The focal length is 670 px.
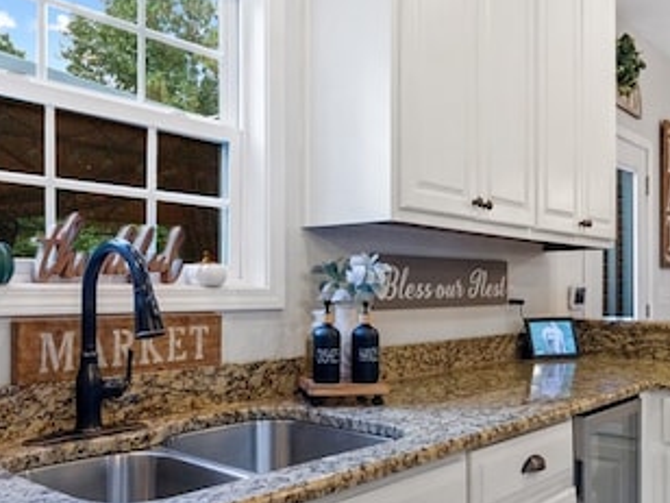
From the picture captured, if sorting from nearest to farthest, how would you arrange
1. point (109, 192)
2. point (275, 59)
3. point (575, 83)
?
point (109, 192) → point (275, 59) → point (575, 83)

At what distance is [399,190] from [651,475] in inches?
52.0

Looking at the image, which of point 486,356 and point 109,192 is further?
point 486,356

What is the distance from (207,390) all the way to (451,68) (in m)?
1.16

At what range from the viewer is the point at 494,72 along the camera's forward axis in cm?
219

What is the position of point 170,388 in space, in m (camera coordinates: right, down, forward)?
(-0.40, 0.33, 1.59)

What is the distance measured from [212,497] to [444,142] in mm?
1321

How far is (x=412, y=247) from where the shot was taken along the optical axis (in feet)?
7.65

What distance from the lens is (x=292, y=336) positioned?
6.29 feet

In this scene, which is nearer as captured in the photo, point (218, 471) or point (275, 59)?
point (218, 471)

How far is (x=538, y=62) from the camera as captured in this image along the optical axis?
2.39 metres

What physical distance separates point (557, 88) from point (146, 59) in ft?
4.89

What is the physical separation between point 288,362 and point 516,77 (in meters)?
1.23

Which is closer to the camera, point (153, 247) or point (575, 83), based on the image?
point (153, 247)

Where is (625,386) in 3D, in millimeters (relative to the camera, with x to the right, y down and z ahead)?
(916, 429, 2117)

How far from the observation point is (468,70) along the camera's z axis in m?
2.08

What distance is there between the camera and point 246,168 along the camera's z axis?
1916 millimetres

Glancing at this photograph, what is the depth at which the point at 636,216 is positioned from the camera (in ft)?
13.6

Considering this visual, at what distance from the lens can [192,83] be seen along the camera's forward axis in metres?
1.88

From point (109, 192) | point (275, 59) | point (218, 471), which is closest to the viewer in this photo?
point (218, 471)

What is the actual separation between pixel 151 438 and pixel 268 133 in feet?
2.99

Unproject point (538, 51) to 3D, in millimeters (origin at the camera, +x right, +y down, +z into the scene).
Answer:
(706, -692, 2394)

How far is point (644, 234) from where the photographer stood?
4.19 meters
